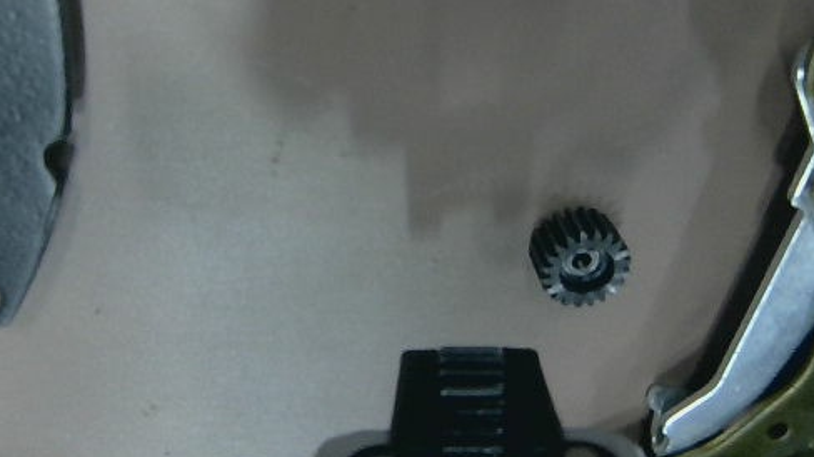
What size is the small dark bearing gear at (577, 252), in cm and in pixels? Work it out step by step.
True span ≈ 2.2 cm
Opposite edges: (557, 212), (601, 299)
Apparent span = √((601 − 557)² + (299 − 212)²) = 97 px
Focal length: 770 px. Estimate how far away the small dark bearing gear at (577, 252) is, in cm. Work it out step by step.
Distance = focal length × true span / apparent span = 770 × 2.2 / 97 = 17.5 cm
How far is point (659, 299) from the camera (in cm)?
19.6
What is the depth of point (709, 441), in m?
0.204
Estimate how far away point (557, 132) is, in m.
0.171
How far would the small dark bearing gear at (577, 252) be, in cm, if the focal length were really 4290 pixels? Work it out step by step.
Distance = focal length × true span / apparent span = 4290 × 2.2 / 97 = 97.3 cm
